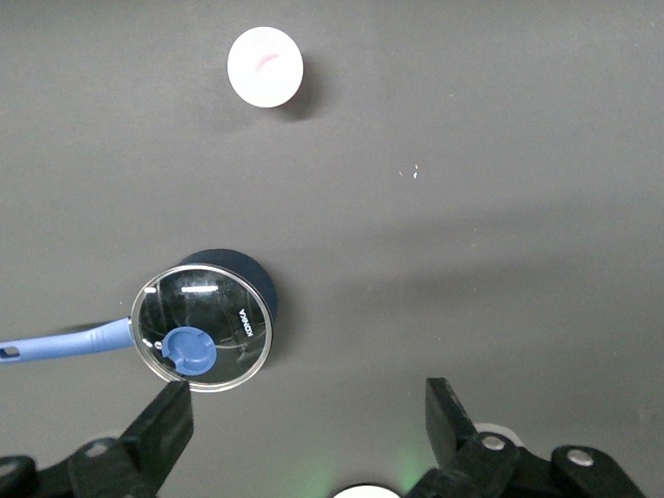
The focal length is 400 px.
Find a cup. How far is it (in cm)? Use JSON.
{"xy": [267, 66], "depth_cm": 41.4}
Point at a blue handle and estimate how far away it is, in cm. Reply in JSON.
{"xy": [61, 344], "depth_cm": 50.8}
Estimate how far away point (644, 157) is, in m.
0.508
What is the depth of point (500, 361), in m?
0.590
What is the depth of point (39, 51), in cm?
47.0
